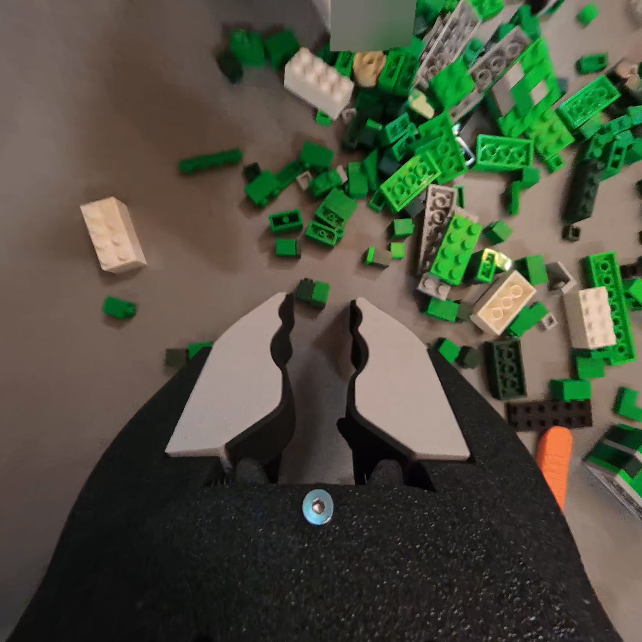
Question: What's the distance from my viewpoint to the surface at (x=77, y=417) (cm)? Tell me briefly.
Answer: Maybe 14 centimeters.

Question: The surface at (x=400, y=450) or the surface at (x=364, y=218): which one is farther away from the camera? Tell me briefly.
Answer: The surface at (x=364, y=218) is deeper.

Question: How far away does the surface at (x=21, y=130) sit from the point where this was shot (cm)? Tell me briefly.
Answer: About 13 centimeters.

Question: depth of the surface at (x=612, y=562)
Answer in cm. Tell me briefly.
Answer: About 16 centimeters from the camera.

